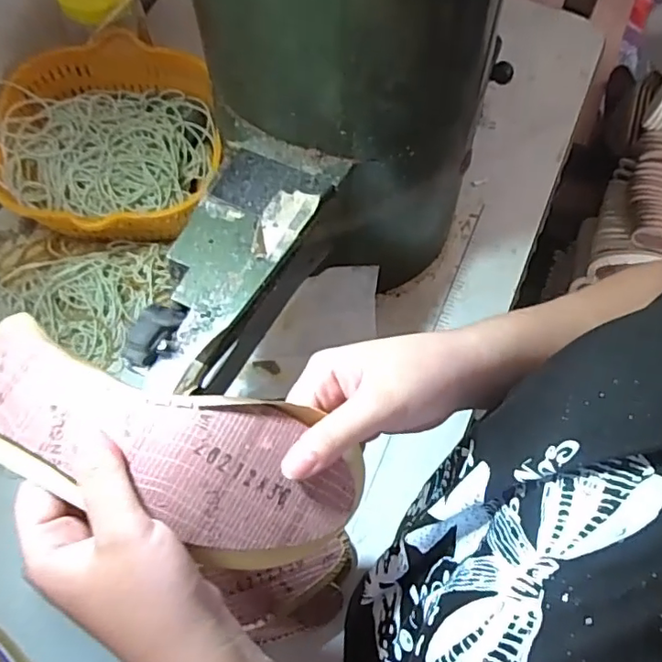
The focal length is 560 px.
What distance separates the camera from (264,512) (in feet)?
0.94

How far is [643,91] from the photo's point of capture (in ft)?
2.88

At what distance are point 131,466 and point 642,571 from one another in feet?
0.73

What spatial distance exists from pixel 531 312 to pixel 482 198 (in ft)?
0.95

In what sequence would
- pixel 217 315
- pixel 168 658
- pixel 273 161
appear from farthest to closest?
pixel 273 161
pixel 217 315
pixel 168 658

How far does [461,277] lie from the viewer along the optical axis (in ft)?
1.88

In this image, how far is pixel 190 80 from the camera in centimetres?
60.3

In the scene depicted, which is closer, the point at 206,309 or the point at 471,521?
the point at 471,521

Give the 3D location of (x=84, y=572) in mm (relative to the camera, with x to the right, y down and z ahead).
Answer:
(-110, 109, 246)

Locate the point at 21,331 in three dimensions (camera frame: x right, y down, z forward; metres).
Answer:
(-0.167, 0.002, 0.317)

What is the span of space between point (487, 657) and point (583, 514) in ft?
0.22

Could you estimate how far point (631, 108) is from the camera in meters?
0.90

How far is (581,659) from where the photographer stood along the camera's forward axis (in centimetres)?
16.2

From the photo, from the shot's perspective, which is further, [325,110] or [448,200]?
[448,200]

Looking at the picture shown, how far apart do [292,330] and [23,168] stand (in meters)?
0.29

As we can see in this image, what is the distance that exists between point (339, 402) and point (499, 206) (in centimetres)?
39.2

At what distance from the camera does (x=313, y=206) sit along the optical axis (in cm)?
38.7

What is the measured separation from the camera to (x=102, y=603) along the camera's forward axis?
24.2 cm

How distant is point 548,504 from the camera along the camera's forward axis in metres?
0.23

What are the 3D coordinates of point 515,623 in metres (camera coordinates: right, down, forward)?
(0.068, 0.108, 0.190)

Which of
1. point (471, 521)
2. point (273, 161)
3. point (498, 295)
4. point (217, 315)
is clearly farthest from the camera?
point (498, 295)

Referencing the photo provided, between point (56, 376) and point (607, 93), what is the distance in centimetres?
105.4

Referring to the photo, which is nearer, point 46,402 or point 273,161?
point 46,402
